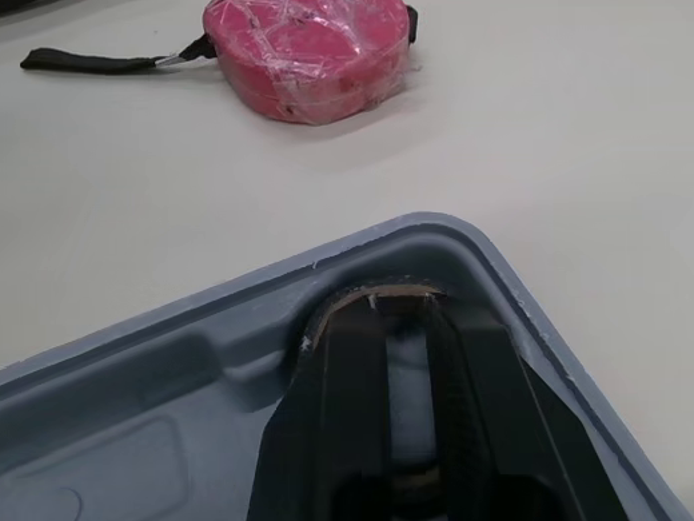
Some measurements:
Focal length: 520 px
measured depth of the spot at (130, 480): 3.9 inches
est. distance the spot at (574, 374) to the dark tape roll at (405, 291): 1.4 inches
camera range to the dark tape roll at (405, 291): 4.0 inches
